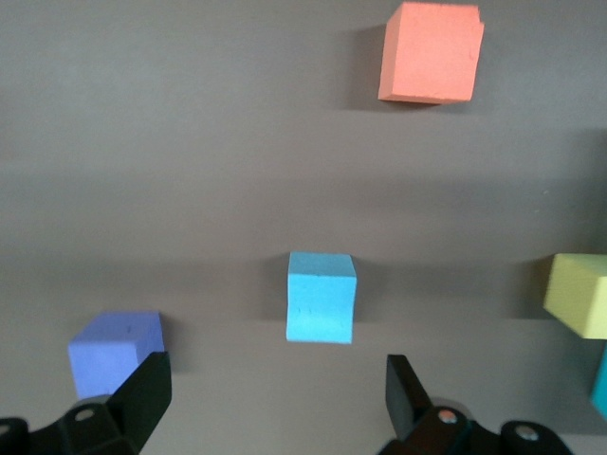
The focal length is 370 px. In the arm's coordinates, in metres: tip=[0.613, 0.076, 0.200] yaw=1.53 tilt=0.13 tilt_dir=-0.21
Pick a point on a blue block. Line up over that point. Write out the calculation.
Blue block: at (321, 286)
Where the gripper would land: (296, 241)
Offset right in the image ≈ 0.022 m
Offset up in the image ≈ -0.024 m
Image right, in the arm's axes = (cos(yaw), sin(yaw)) = (cos(1.53), sin(1.53)) = (0.041, 0.999)
Image up, in the arm's axes = (-sin(yaw), cos(yaw)) = (-0.999, 0.041)
Move = offset right · image right + offset up · image up = 0.022 · (0.041, 0.999) + (-0.024) · (-0.999, 0.041) = (0.025, 0.021) m
Target = tip + move = (0.613, 0.076) + (0.025, 0.021) = (0.638, 0.097) m
Distance to move = √(0.025² + 0.021²) = 0.033 m
Lined up before the move (within 0.02 m)? 0.033 ≥ 0.02, so no
